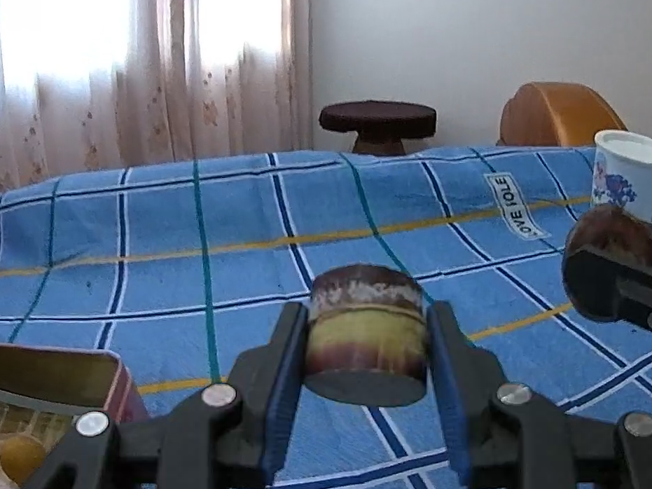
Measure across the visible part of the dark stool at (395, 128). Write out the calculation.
Real size: about 57.6 cm
Edges: (320, 125), (436, 131)
Size in the image = sqrt((436 - 320)^2 + (131 - 125)^2) = 116 px
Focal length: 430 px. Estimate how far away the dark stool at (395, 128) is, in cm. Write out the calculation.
Depth = focal length * real size / size in the image = 430 * 57.6 / 116 = 213.5 cm
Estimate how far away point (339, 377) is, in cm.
9.7
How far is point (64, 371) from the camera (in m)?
0.169
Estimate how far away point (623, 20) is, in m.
2.025
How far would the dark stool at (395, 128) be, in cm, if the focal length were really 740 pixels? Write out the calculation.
Depth = focal length * real size / size in the image = 740 * 57.6 / 116 = 367.4 cm
